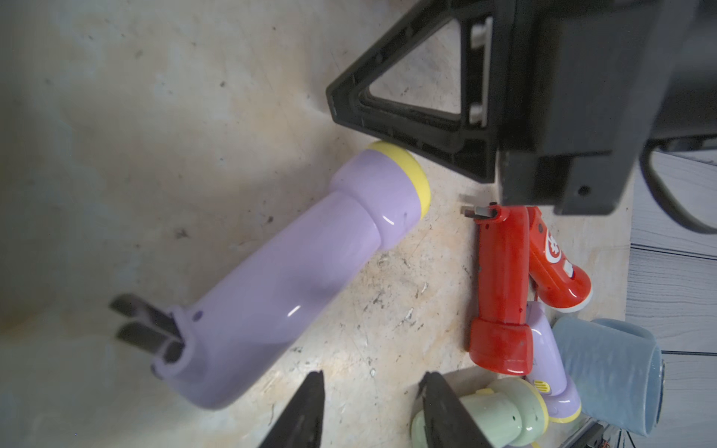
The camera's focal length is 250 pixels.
The range from the camera to the beige table near (194, 116) is 100 millimeters.
The front-to-back separation from pixel (613, 181) back to pixel (128, 391) is 30 millimeters.
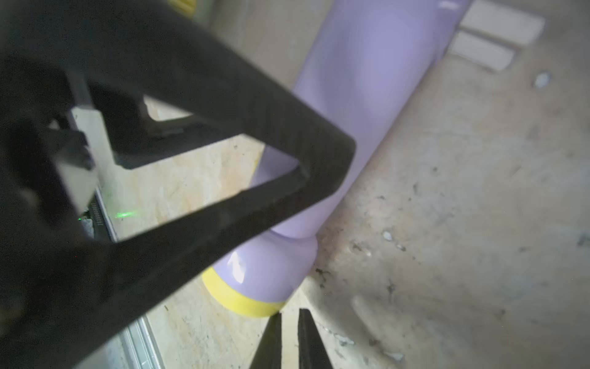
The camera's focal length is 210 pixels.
The range from the camera to the plug near (498, 34) is 65 millimeters.
